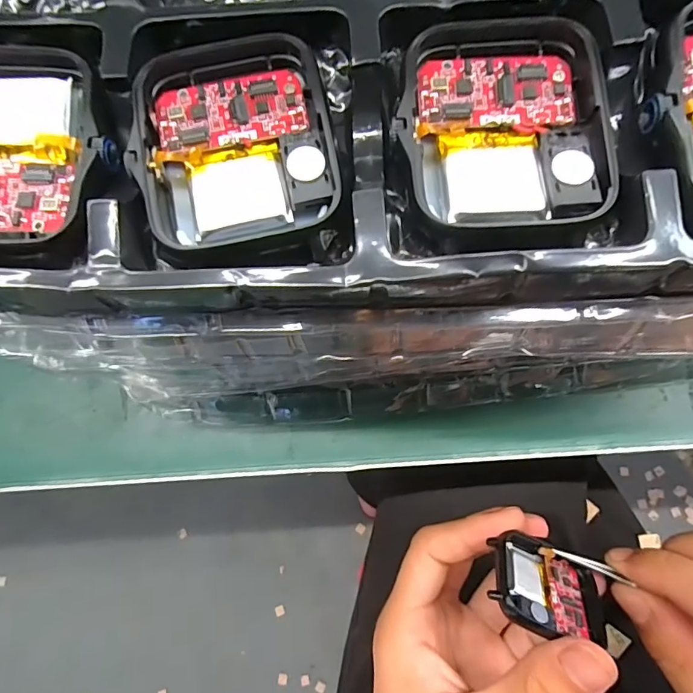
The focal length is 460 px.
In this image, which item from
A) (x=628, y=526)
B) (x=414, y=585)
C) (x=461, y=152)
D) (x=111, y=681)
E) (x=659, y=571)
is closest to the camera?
(x=461, y=152)

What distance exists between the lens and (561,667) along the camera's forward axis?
16.0 cm

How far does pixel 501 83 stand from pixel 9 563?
109.4 cm

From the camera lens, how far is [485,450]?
191mm

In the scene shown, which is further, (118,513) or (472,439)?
(118,513)

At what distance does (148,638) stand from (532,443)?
877 millimetres

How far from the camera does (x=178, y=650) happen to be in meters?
0.80

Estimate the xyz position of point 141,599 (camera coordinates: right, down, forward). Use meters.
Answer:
(-0.363, 0.449, 0.824)

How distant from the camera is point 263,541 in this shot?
2.766ft

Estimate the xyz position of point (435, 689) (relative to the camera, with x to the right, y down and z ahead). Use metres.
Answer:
(0.035, 0.135, 0.183)

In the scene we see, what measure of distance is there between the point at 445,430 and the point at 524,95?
134 millimetres

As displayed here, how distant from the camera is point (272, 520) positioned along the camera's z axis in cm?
85.1

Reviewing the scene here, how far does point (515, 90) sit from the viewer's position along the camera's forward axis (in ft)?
0.30

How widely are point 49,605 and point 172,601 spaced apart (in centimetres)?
22.0

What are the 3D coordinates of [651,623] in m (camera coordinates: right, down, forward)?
(0.118, 0.107, 0.180)

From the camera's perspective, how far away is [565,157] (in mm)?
85

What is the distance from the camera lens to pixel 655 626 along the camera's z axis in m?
0.18

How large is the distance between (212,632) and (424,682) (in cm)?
76.5

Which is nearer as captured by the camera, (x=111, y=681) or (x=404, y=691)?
(x=404, y=691)

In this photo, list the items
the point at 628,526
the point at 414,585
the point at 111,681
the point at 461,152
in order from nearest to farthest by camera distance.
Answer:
the point at 461,152 < the point at 414,585 < the point at 628,526 < the point at 111,681

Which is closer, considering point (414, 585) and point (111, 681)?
point (414, 585)

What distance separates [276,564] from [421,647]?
2.339 feet

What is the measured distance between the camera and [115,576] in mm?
841
